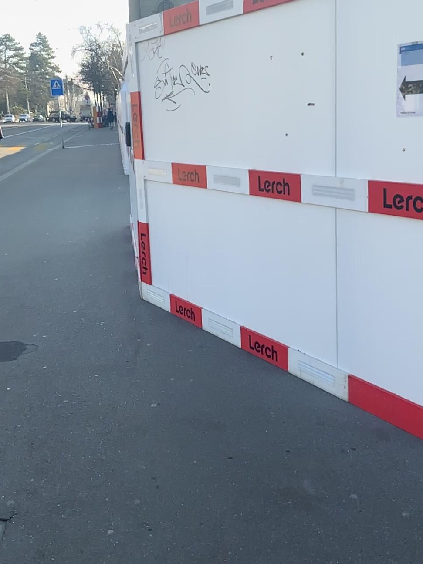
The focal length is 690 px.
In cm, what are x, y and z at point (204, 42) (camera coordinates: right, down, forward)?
(-5, -150, 425)

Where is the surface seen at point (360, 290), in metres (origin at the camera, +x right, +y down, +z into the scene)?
(0.72, 0.04, 3.36)

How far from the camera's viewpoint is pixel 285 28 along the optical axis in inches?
138

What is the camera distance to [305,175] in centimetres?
356

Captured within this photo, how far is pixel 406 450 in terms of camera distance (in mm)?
2990

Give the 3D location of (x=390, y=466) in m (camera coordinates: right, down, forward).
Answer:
(0.73, 0.75, 2.87)

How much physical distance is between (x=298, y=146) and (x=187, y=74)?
4.34 ft

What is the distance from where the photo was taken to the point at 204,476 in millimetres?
2878

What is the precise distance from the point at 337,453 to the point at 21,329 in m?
2.62

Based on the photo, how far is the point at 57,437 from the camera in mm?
3267

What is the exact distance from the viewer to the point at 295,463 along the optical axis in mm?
2940

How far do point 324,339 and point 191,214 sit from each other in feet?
5.09

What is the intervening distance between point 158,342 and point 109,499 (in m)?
1.86

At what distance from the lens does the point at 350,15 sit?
3072 mm

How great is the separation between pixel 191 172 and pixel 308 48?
1468 mm

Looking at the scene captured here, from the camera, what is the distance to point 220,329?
183 inches

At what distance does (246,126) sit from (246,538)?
2.34 m

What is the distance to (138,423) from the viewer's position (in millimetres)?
3358
